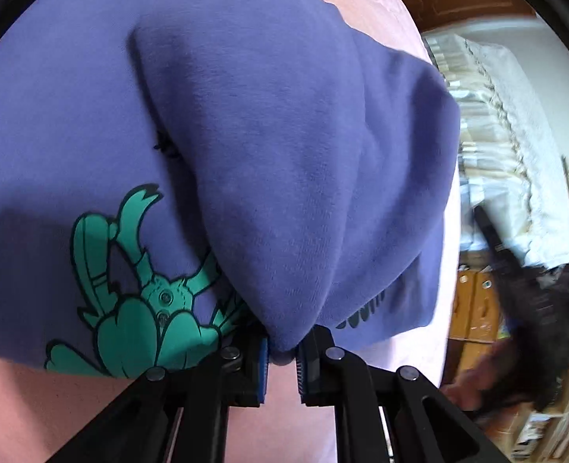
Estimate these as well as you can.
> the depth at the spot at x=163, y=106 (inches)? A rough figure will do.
The estimated depth of the spot at x=163, y=106 from the camera is 3 inches.
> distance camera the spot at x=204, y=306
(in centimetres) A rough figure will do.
The distance between the lens and the spot at x=204, y=306 is 9 centimetres.
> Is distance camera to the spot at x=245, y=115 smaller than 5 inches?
Yep.
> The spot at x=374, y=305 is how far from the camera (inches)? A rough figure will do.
Looking through the camera, the spot at x=374, y=305 is about 6 inches away.
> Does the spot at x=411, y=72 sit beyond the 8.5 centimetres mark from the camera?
Yep.
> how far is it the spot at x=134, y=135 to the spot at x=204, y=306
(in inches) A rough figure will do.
The real-world distance between the spot at x=134, y=135 and the spot at x=204, y=306 is approximately 3 inches.
